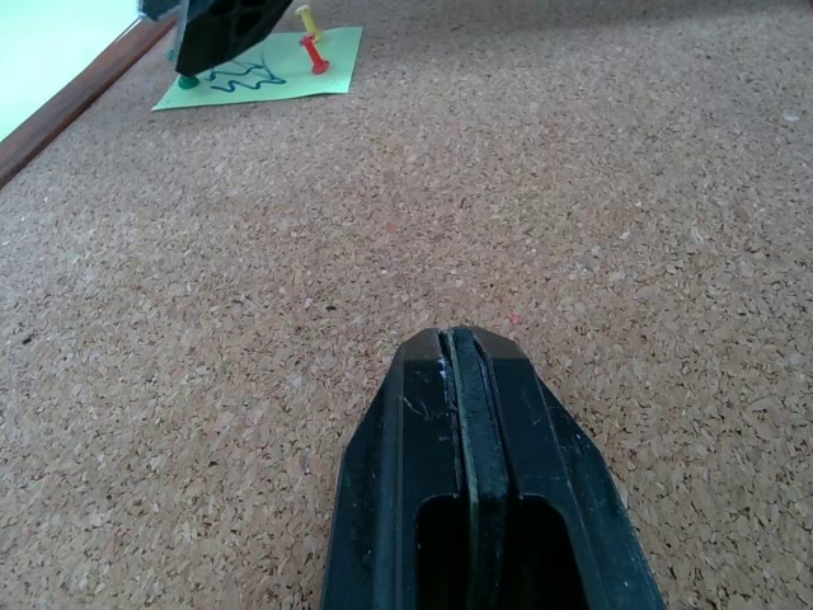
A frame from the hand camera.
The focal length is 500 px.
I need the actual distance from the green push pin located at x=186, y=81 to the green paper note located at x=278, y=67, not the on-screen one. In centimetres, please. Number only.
3.8

